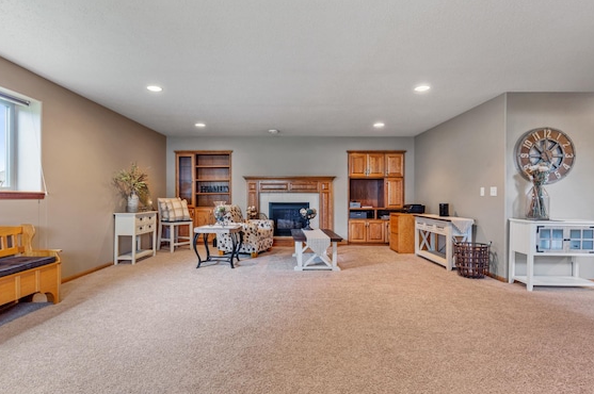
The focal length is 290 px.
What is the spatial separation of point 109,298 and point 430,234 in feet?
17.5

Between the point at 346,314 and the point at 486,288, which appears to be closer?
the point at 346,314

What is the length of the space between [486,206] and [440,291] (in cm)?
159

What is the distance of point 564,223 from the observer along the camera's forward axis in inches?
137

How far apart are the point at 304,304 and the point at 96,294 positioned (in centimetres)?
230

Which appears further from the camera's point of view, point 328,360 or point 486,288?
point 486,288

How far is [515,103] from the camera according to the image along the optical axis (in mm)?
3811

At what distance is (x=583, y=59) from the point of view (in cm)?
284

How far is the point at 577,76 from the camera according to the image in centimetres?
325

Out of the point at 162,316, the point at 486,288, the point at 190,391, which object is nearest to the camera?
the point at 190,391

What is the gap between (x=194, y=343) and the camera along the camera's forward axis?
2.20 metres

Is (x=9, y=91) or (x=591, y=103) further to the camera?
(x=591, y=103)

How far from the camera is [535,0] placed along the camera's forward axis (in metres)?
1.95

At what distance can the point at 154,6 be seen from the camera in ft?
6.48

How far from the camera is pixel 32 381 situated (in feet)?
5.66

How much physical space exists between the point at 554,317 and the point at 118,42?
460cm

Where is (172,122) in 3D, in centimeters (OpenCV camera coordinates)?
(-235, -140, 541)

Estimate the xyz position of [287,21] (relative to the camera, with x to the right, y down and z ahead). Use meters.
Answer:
(-0.08, -1.34, 2.18)

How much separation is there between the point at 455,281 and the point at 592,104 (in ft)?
9.55

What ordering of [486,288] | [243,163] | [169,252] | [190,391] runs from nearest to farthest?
1. [190,391]
2. [486,288]
3. [169,252]
4. [243,163]

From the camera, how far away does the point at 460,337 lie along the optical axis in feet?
7.68

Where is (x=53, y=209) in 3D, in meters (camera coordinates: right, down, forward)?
(-2.97, 0.14, 3.52)

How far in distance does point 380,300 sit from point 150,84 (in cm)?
362
